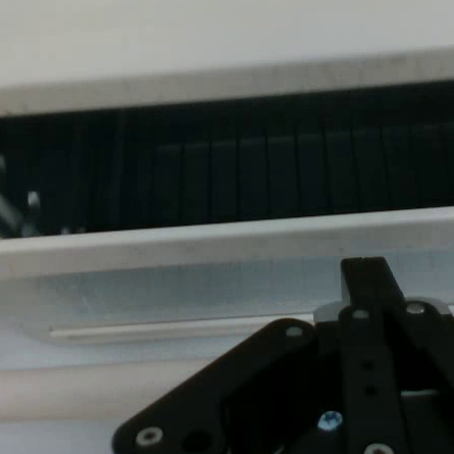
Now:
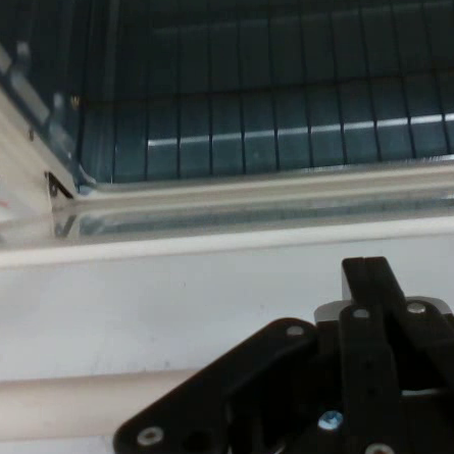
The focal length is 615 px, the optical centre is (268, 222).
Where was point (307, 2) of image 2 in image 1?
[302, 122]
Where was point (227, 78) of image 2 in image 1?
[226, 195]
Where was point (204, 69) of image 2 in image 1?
[205, 186]
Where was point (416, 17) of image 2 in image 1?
[404, 140]
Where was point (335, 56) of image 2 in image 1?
[328, 176]
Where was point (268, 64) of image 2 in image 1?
[265, 183]
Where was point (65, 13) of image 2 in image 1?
[76, 147]
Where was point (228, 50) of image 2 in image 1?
[227, 168]
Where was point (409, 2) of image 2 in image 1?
[398, 124]
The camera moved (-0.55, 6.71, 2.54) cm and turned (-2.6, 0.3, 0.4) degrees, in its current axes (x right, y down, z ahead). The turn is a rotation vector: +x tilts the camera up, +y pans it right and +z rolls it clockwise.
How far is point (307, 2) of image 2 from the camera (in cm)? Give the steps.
Same point in image 1: (302, 122)
Lens distortion: small
Corrected for the turn = (302, 122) rotated by (2.6, -0.3, -0.4) degrees = (298, 93)
Parallax in y = 93 - 2 = 91 px
Pixels from centre = 93 - 222 = -129 px
Depth = (focal length × move down - pixels from centre × move ahead) / parallax = (615 × 6.71 - (-129) × 2.54) / 91 = (4126.65 - (-327.66)) / 91 = 4454.31 / 91 = 48.9 cm
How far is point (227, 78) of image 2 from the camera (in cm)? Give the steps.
Same point in image 1: (226, 195)
Lens distortion: small
Corrected for the turn = (226, 195) rotated by (2.6, -0.3, -0.4) degrees = (222, 167)
Parallax in y = 167 - 78 = 89 px
Pixels from centre = 167 - 222 = -55 px
Depth = (focal length × move down - pixels from centre × move ahead) / parallax = (615 × 6.71 - (-55) × 2.54) / 89 = (4126.65 - (-139.7)) / 89 = 4266.35 / 89 = 47.9 cm
